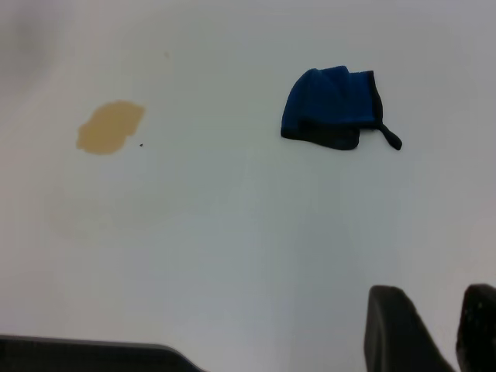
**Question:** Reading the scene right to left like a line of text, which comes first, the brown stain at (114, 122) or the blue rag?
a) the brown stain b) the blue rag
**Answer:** b) the blue rag

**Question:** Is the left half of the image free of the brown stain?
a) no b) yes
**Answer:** a) no

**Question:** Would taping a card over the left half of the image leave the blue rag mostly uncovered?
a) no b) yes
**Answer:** b) yes

